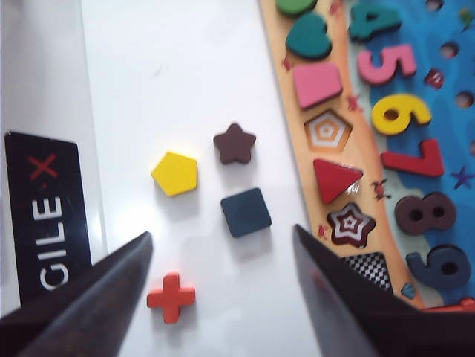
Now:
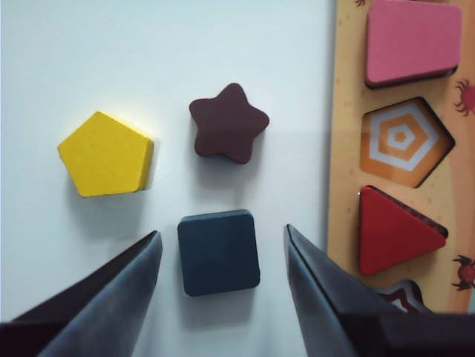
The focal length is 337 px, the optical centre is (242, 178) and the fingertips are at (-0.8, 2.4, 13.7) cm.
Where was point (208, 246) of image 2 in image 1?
[239, 208]
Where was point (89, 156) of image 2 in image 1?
[168, 174]
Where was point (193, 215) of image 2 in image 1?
[226, 197]
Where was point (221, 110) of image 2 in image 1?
[230, 138]
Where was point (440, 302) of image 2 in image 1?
[371, 210]
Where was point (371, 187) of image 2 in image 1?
[318, 159]
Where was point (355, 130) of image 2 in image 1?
[302, 132]
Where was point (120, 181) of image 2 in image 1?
[185, 183]
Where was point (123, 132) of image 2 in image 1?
[182, 159]
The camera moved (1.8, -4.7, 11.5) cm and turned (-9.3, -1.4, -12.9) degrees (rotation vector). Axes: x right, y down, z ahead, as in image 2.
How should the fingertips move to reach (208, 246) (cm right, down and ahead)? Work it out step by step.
Match in image 1: (239, 208)
Lens distortion: small
With the camera's turn undone = (239, 208) rotated by (9.3, 1.4, 12.9) degrees = (247, 153)
Shift in y = 153 - 246 = -93 px
Pixels from centre = 153 - 178 = -25 px
Depth = (focal length * move down - pixels from centre * move ahead) / shift = (337 * (-4.7) - (-25) * 11.5) / (-93) = (-1583.9 - (-287.5)) / (-93) = -1296.4 / (-93) = 13.9 cm
Right of the camera = (x - centre x) * depth / focal length = (208 - 242) * 13.9 / 337 = -1.4 cm
Down from the camera = (y - centre y) * depth / focal length = (246 - 178) * 13.9 / 337 = 2.8 cm
From the fingertips = (right, down, depth) - fingertips = (-1.4, 2.8, 13.9) - (-0.8, 2.4, 13.7) = (-0.6, 0.4, 0.2) cm
Is that point where the fingertips would close? yes
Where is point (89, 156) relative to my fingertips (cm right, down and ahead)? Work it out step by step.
Match in image 1: (168, 174)
Lens distortion: small
With the camera's turn undone = (168, 174) rotated by (9.3, 1.4, 12.9) degrees = (184, 103)
Shift in x = 184 - 89 = 95 px
Pixels from centre = 184 - 242 = -58 px
Depth = (focal length * move right - pixels from centre * move ahead) / shift = (337 * 1.8 - (-58) * 11.5) / 95 = (606.6 - (-667)) / 95 = 1273.6 / 95 = 13.4 cm
Right of the camera = (x - centre x) * depth / focal length = (89 - 242) * 13.4 / 337 = -6.1 cm
Down from the camera = (y - centre y) * depth / focal length = (156 - 178) * 13.4 / 337 = -0.9 cm
From the fingertips = (right, down, depth) - fingertips = (-6.1, -0.9, 13.4) - (-0.8, 2.4, 13.7) = (-5.3, -3.3, -0.3) cm
Is that point where the fingertips would close? no
